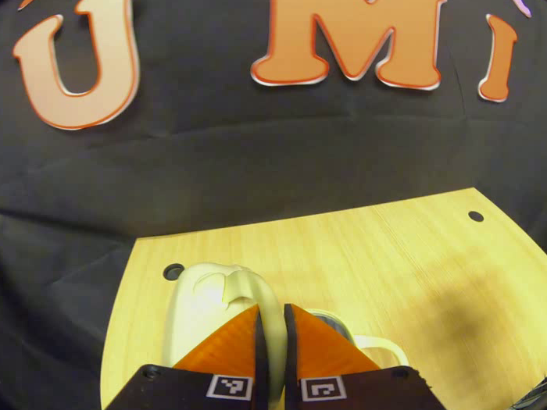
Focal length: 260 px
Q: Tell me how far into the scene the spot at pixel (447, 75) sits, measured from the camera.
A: ~35.9 cm
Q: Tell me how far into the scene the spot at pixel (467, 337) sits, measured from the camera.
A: ~26.5 cm
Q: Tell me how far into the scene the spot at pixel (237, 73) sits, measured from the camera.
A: ~33.8 cm
